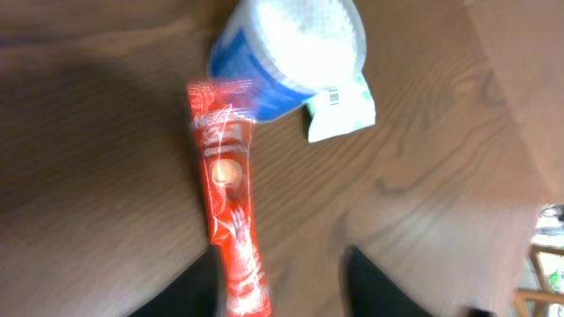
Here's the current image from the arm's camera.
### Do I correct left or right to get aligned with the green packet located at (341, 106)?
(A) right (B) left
(A) right

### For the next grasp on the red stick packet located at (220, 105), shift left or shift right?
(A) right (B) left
(B) left

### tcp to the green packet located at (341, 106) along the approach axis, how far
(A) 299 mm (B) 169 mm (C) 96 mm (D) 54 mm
(B) 169 mm

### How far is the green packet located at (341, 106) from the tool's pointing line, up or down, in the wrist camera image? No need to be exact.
Up: 5 mm.

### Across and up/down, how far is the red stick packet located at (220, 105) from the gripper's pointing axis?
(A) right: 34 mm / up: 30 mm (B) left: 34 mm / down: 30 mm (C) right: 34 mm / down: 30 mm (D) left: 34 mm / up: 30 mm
(D) left: 34 mm / up: 30 mm

